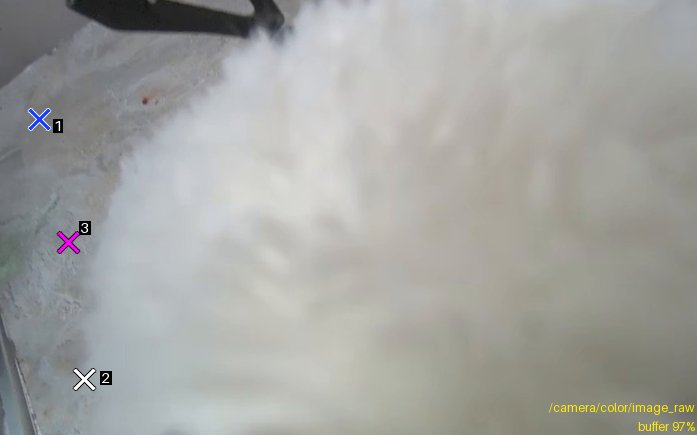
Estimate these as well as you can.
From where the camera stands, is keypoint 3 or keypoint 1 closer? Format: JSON {"estimate": "keypoint 3"}
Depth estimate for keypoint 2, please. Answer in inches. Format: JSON {"estimate_in": 12.4}
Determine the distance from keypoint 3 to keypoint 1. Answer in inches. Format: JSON {"estimate_in": 7.2}
